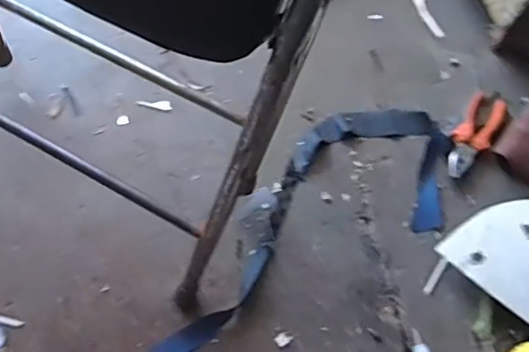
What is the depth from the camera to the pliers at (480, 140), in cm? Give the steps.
Opposite edges: (499, 95), (449, 177)
Physical size across the line of sight ≈ 14.2 cm
Size in the image = √((499 − 449)² + (177 − 95)²) = 96 px
Focal length ≈ 550 px
Distance from the camera = focal length × physical size / size in the image = 550 × 14.2 / 96 = 81.4 cm
